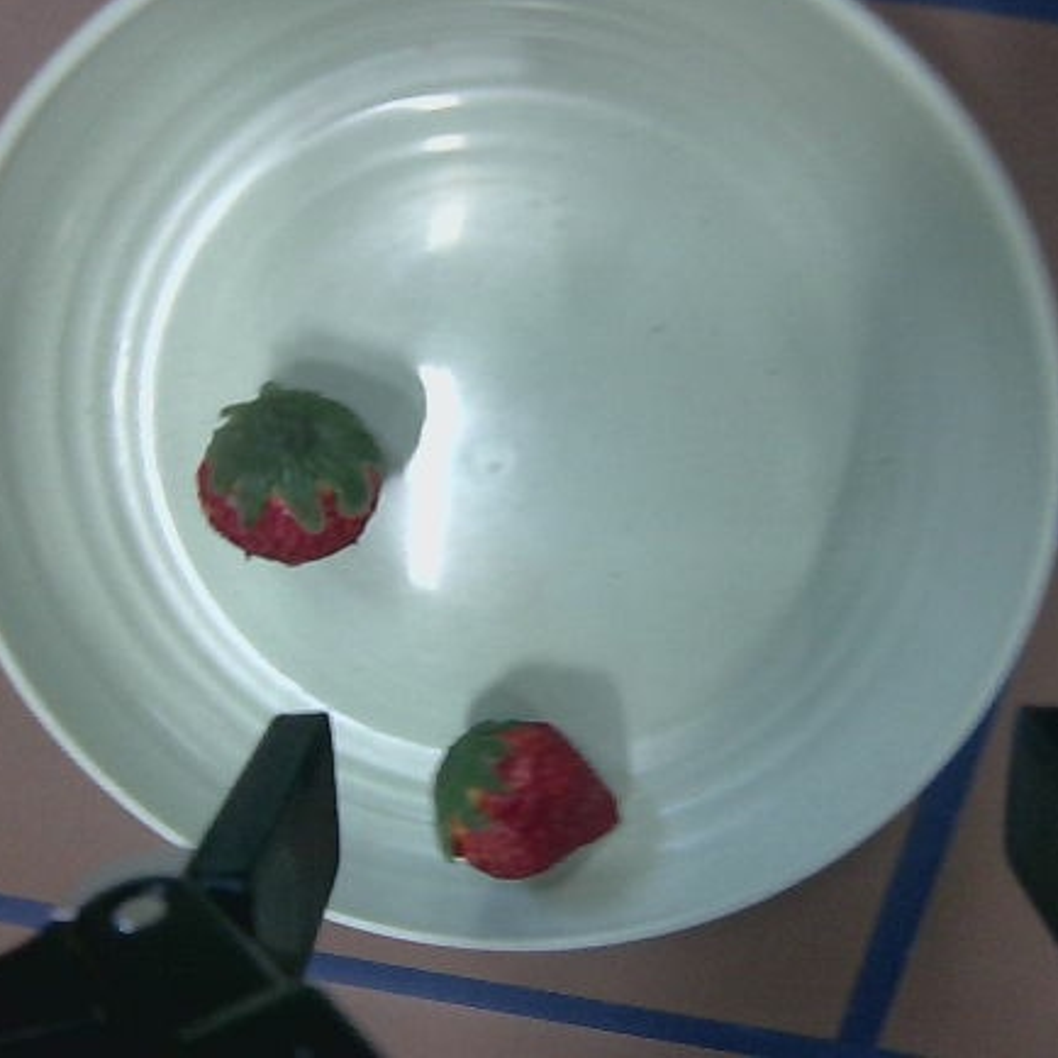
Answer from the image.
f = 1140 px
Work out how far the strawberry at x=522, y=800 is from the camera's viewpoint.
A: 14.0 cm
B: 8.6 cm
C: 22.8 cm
C
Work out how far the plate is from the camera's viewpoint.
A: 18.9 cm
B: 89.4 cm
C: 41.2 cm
A
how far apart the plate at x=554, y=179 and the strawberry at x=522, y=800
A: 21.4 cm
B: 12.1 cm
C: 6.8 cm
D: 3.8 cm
B
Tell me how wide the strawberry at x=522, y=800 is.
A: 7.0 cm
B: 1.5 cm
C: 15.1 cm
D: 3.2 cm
D
